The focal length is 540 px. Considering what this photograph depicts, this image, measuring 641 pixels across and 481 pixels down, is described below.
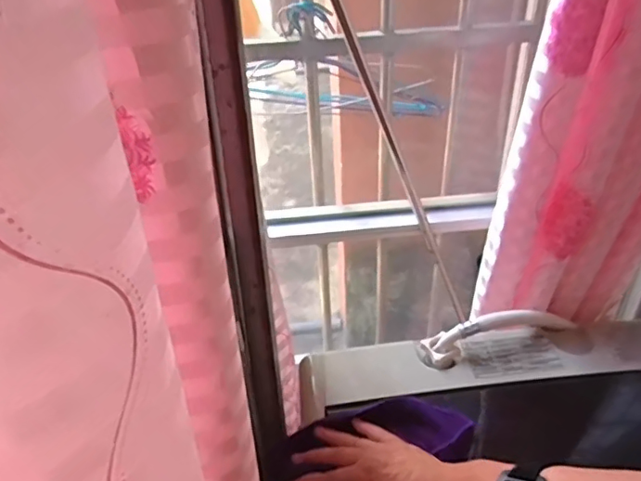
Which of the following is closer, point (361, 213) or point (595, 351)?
point (595, 351)

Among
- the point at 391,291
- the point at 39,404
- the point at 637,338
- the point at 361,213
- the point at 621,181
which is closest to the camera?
the point at 39,404

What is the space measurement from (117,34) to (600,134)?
18.76 inches

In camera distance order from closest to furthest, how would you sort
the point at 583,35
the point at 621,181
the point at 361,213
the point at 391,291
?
the point at 583,35
the point at 621,181
the point at 361,213
the point at 391,291

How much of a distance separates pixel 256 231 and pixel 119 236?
0.31 meters

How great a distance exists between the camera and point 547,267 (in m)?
0.61

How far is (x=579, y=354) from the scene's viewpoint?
0.60m

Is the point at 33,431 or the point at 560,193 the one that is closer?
the point at 33,431

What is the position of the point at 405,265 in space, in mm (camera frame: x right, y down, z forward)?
(241, 69, 1502)

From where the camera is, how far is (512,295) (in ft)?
2.18

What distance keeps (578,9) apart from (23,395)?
499mm

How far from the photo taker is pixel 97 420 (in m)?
0.18

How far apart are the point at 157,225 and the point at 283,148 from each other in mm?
2718

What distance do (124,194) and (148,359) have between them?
2.35 inches

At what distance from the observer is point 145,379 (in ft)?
0.64

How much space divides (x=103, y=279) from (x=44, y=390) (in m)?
0.04

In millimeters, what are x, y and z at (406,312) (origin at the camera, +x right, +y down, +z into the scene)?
(252, 209, 1550)

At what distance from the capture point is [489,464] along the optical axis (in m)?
0.43

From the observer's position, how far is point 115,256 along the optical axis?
0.17 m

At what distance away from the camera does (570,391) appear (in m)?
0.57

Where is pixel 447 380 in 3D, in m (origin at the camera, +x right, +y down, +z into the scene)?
(0.139, 0.152, 0.580)

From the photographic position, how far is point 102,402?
180 millimetres
